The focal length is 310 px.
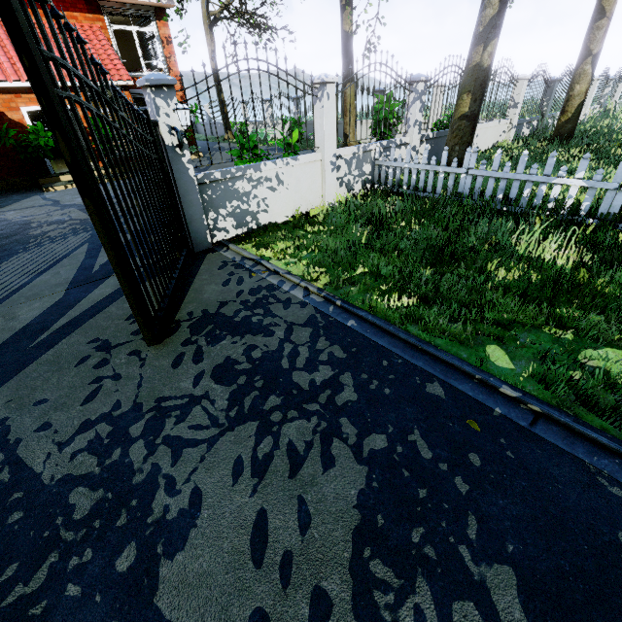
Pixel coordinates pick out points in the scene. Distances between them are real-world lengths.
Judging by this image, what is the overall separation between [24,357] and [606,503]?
5.23m

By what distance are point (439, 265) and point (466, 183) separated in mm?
3108

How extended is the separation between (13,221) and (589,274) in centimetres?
1227

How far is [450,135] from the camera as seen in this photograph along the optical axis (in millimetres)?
8344

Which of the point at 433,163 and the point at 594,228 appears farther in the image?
the point at 433,163

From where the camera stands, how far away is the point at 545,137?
12234mm

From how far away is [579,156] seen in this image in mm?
9273

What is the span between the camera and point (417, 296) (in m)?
4.06

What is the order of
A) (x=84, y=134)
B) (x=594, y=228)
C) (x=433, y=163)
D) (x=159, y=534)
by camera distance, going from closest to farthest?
(x=159, y=534)
(x=84, y=134)
(x=594, y=228)
(x=433, y=163)

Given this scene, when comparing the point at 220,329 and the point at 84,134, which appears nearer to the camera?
the point at 84,134

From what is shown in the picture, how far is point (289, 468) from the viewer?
7.24 ft

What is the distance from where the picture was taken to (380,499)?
2010 millimetres

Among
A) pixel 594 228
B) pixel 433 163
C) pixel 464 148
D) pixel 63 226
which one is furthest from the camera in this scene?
pixel 464 148

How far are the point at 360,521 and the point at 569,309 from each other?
342cm

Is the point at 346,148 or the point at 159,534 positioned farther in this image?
the point at 346,148

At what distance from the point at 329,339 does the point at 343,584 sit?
2087mm

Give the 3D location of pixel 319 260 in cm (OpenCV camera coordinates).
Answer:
(13, -81, 501)

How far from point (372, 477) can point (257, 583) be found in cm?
90

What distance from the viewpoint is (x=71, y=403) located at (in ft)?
9.22

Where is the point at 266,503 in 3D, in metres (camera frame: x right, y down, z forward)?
(-0.29, 1.25, 2.02)

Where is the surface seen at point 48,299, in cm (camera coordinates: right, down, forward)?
(-377, -16, 446)

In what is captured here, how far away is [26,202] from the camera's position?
32.3 ft

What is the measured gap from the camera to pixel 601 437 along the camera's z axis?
88.4 inches
